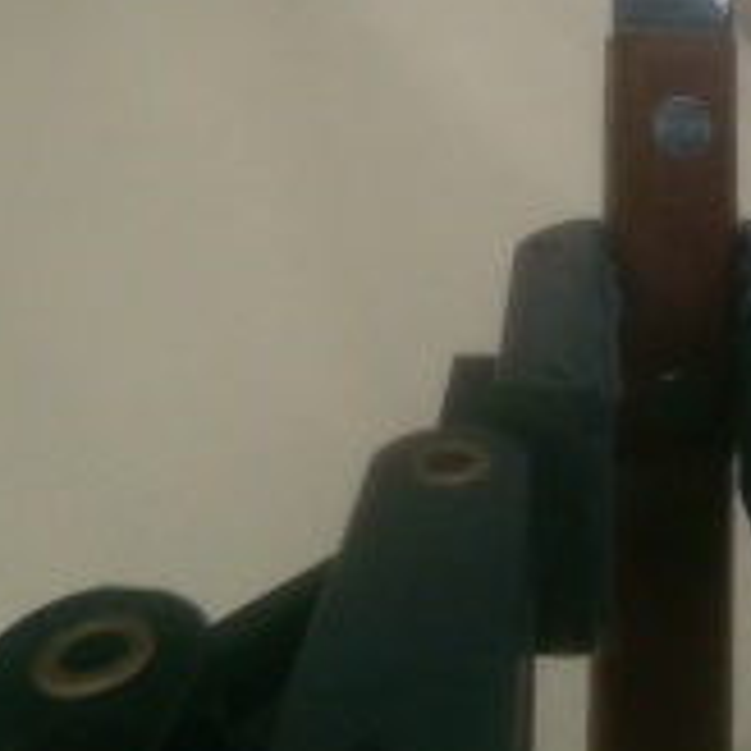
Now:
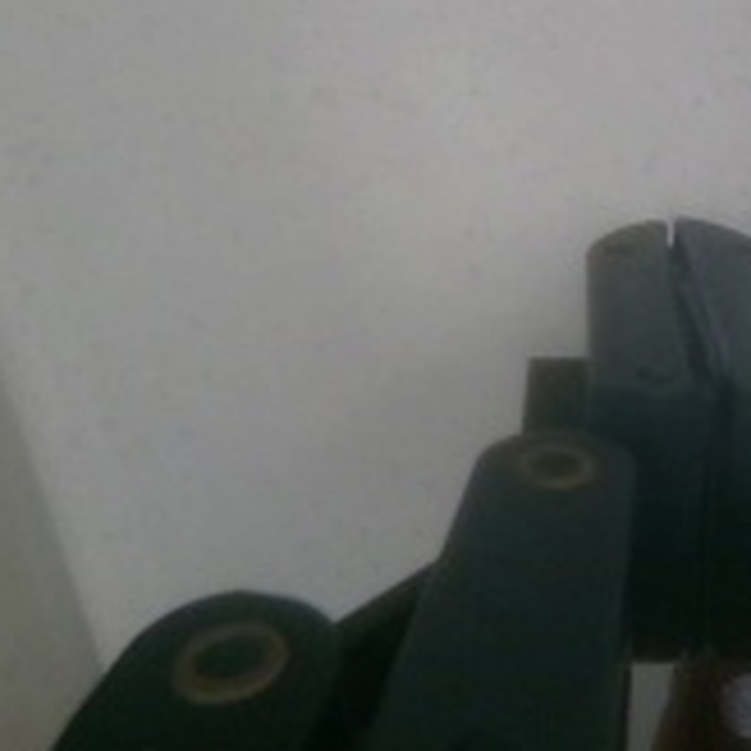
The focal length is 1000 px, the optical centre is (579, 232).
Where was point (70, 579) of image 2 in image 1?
out of view
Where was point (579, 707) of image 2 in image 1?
on the gripper
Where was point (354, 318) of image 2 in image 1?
out of view
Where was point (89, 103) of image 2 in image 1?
out of view
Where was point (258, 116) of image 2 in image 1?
out of view
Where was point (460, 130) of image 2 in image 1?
out of view
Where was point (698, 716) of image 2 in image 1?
on the gripper
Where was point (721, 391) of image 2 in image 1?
on the gripper
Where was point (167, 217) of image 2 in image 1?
out of view
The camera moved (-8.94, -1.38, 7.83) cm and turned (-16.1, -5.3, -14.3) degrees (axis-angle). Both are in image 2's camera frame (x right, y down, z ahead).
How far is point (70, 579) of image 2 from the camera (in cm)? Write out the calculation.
In image 1: out of view, so can't triangulate
Depth ≈ 11.6 cm
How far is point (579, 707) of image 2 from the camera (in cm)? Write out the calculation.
In image 1: it moves with the camera, so can't triangulate
Depth ≈ 5.0 cm
